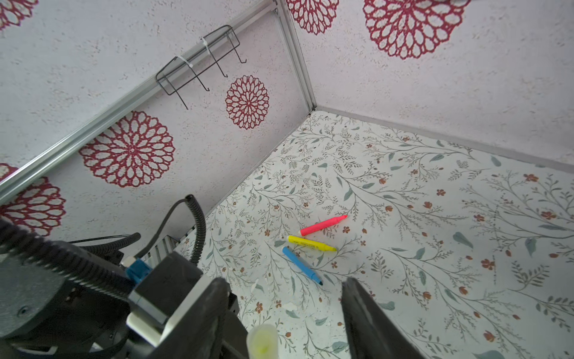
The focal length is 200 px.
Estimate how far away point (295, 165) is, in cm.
65.9
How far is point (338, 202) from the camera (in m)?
0.514
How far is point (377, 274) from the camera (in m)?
0.385
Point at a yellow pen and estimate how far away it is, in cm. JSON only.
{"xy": [320, 246], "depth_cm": 45.3}
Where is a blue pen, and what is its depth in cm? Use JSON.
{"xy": [305, 269], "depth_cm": 43.0}
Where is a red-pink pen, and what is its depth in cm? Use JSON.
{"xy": [333, 221], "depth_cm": 47.7}
